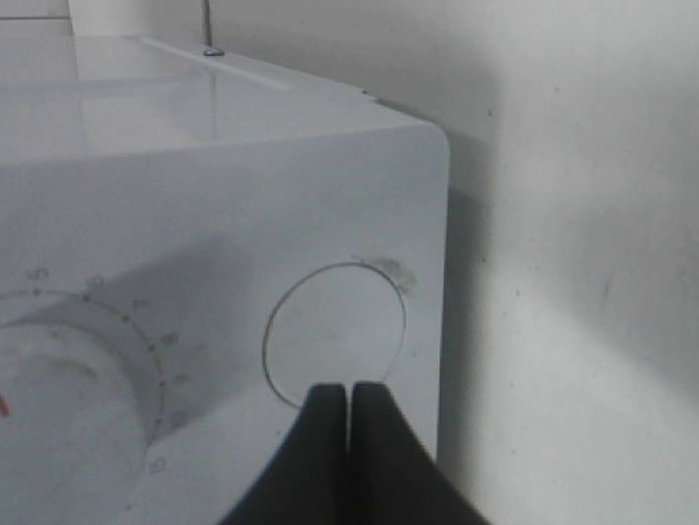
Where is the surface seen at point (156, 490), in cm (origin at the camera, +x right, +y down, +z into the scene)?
(-4.1, 4.9, 15.0)

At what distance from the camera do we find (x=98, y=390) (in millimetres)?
120

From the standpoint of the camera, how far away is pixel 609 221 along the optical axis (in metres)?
0.140

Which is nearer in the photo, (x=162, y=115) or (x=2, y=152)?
(x=2, y=152)

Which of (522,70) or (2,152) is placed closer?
(2,152)

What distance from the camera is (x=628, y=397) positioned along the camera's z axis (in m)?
0.142

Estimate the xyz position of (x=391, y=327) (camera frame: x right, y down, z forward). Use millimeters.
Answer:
(10, 15, 164)

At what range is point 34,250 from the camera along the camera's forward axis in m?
0.124

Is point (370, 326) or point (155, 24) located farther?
point (155, 24)

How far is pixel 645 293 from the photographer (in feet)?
0.441

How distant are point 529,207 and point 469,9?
0.173 feet

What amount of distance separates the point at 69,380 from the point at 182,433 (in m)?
0.037

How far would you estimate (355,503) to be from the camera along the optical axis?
0.100 m

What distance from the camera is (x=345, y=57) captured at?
241 mm

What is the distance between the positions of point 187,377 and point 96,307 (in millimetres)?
25

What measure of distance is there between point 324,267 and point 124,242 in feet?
0.139

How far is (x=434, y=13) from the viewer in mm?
188

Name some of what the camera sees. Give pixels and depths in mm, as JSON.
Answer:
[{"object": "round button", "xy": [335, 324], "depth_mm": 157}]
